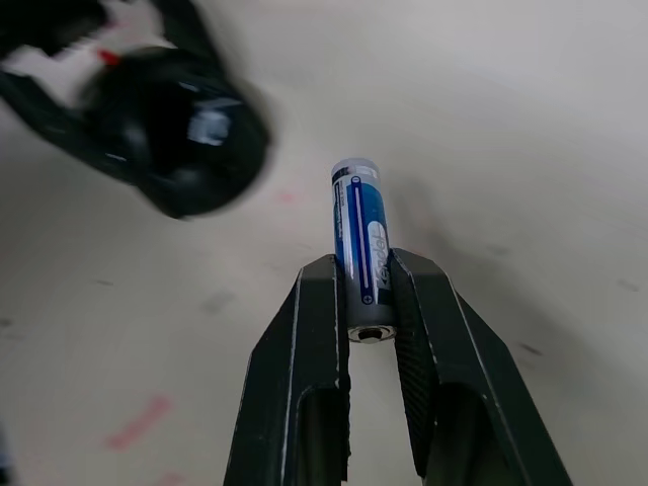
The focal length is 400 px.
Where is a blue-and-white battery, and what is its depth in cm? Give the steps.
Pixel: (360, 227)
Opposite edges: (336, 252), (388, 248)
Size in the image = √((388 - 336)² + (252 - 248)²) = 52 px
True size ≈ 1.3 cm
Depth = focal length × true size / size in the image = 400 × 1.3 / 52 = 10.0 cm
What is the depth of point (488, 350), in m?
0.063
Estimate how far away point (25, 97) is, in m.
0.146
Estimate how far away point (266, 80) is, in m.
0.183
